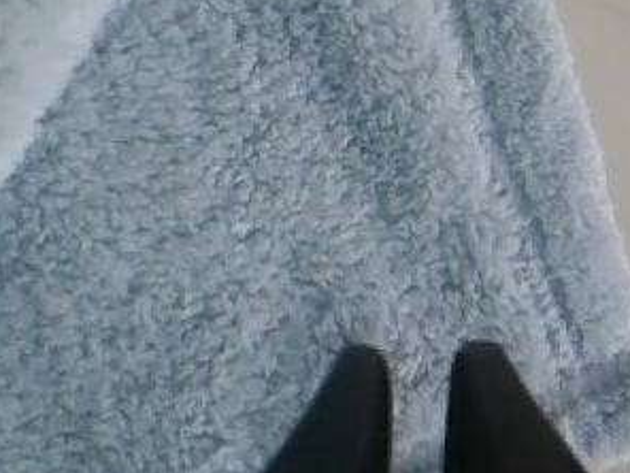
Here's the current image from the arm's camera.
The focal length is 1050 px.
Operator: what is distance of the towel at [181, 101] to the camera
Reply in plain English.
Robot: Around 17 cm.
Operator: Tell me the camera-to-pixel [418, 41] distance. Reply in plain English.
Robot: Roughly 18 cm from the viewpoint.
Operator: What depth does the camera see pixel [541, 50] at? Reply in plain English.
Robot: Maybe 18 cm.
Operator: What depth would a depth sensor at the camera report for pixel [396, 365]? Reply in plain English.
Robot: That's 19 cm.
